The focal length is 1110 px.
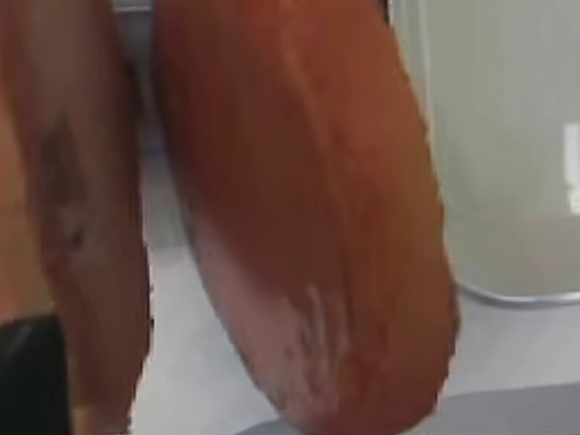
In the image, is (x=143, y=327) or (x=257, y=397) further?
(x=257, y=397)

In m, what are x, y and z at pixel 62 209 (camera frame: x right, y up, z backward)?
(-0.033, 0.001, -0.166)

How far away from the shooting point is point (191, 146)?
21.3cm

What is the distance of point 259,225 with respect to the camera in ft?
0.606

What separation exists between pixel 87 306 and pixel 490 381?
0.134m

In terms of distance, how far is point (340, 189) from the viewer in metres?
0.154

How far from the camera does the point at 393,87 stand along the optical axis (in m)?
0.156

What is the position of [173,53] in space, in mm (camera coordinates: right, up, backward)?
(-22, 31, -211)

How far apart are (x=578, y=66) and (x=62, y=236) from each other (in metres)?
0.131

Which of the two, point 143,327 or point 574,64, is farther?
point 574,64

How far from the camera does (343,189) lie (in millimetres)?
154

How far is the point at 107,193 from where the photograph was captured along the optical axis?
19.5cm

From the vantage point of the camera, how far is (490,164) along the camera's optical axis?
252mm

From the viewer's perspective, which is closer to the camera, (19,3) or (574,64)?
(19,3)

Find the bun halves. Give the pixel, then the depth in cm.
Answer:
(297,171), 16.3 cm

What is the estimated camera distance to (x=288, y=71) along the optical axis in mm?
158

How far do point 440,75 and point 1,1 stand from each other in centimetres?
11.4

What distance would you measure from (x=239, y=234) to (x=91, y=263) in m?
0.030
